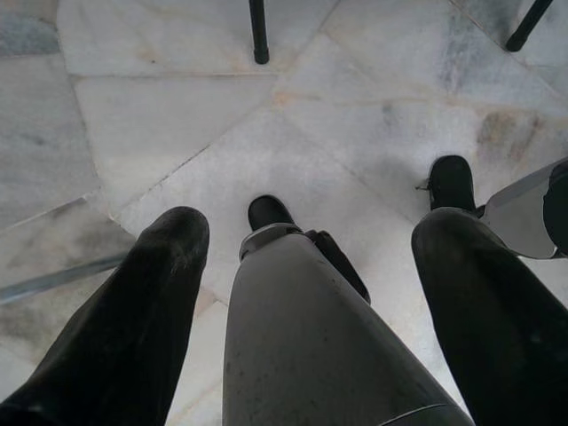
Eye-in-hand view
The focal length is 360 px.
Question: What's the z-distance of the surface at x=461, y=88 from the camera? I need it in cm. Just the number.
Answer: 58.0

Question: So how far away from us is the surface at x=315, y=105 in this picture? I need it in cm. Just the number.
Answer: 57.7

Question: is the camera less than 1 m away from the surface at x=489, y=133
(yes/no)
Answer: Yes

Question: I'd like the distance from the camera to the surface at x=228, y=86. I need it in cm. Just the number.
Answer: 56.8

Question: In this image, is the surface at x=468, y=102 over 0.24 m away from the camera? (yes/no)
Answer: Yes

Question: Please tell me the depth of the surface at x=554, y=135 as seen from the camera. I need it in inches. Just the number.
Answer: 23.4

